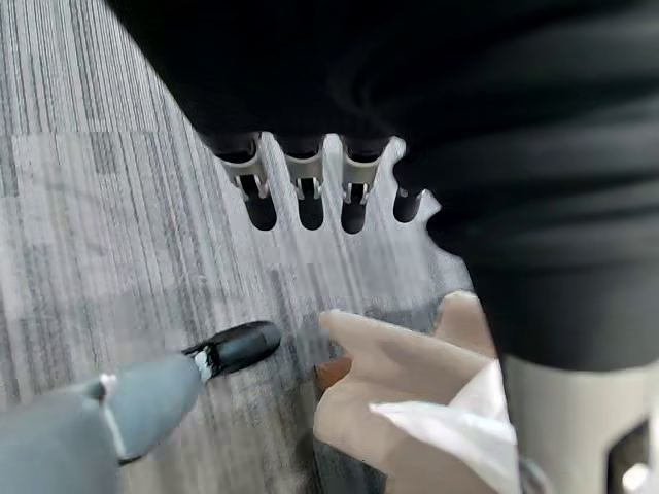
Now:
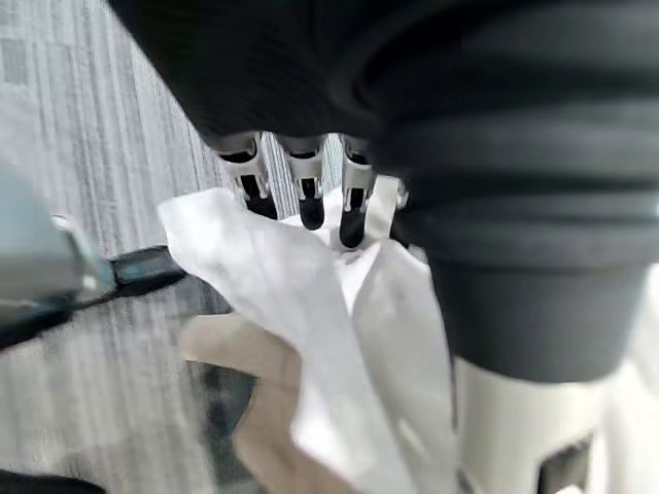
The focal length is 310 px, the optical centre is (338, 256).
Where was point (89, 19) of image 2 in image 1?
[166, 104]
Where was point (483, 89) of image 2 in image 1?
on the gripper
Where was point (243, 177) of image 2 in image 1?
on the gripper
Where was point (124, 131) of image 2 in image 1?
[207, 206]
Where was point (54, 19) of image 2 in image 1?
[134, 107]
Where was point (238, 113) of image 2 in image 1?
on the gripper
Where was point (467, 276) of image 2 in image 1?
on the gripper
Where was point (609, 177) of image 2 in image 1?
on the gripper
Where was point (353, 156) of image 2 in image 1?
on the gripper
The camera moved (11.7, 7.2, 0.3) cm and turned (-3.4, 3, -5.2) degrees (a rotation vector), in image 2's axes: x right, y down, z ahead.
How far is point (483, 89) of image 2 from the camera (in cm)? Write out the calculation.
Same point in image 1: it moves with the camera, so can't triangulate
Estimated depth ≈ 5.1 cm
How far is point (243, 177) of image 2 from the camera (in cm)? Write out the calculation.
Same point in image 1: it moves with the camera, so can't triangulate
Estimated depth ≈ 13.7 cm
